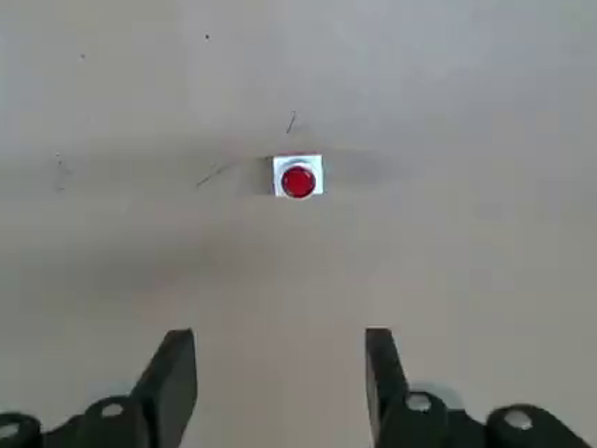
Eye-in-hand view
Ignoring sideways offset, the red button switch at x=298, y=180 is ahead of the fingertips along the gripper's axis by 9.5 in.
